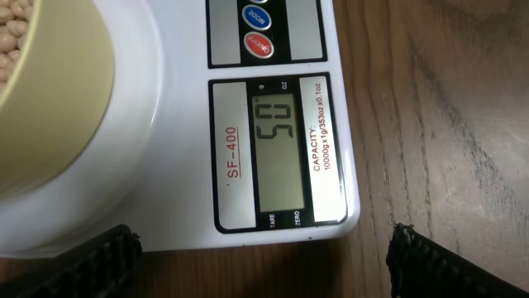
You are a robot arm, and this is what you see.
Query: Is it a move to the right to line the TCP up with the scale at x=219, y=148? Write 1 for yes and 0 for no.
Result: 0
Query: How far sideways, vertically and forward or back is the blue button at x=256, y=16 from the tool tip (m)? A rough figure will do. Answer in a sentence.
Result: For the tool tip to get to the blue button at x=256, y=16, move it 0.00 m to the left, 0.07 m up and 0.07 m forward.
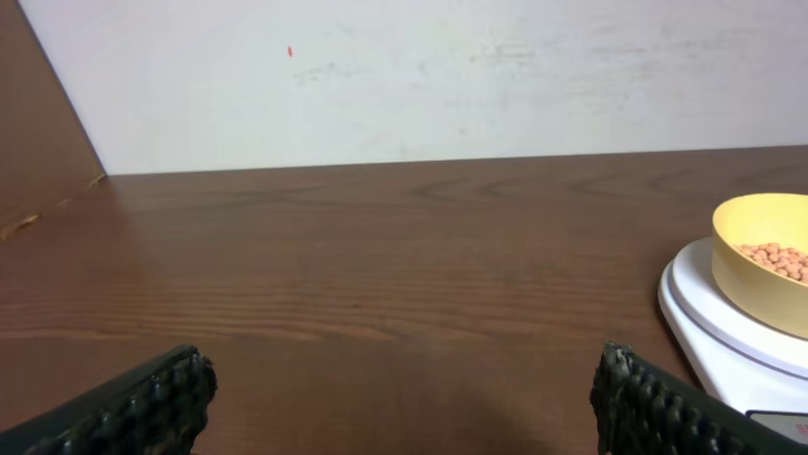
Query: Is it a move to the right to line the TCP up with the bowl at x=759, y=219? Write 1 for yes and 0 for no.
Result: 1
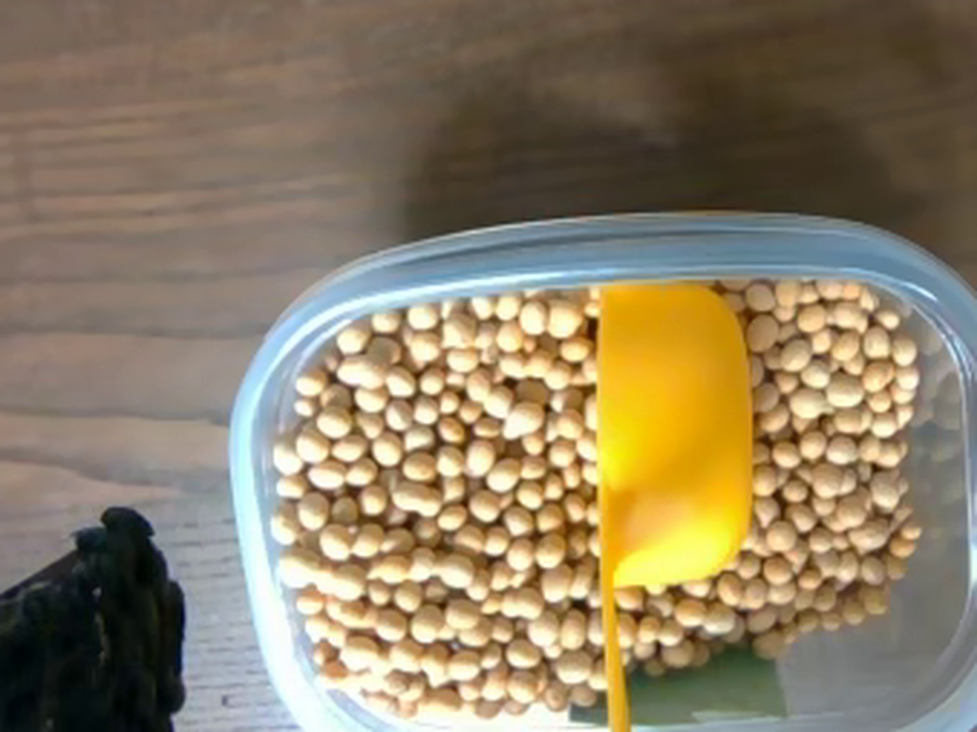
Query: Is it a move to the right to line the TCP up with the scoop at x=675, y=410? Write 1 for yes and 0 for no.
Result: 1
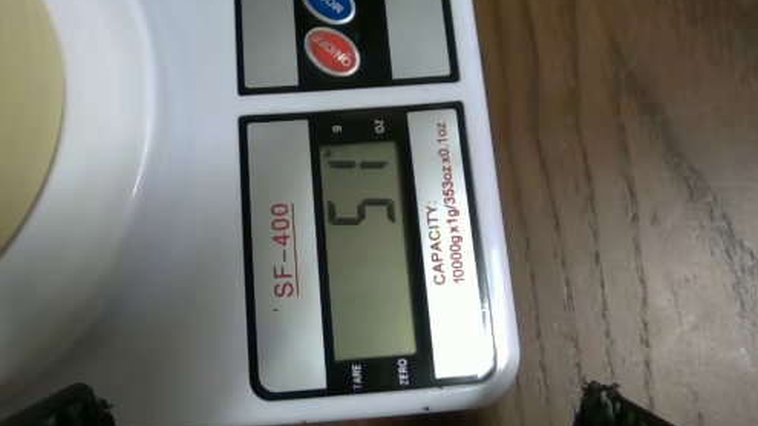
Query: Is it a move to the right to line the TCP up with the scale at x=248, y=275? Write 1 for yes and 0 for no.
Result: 0
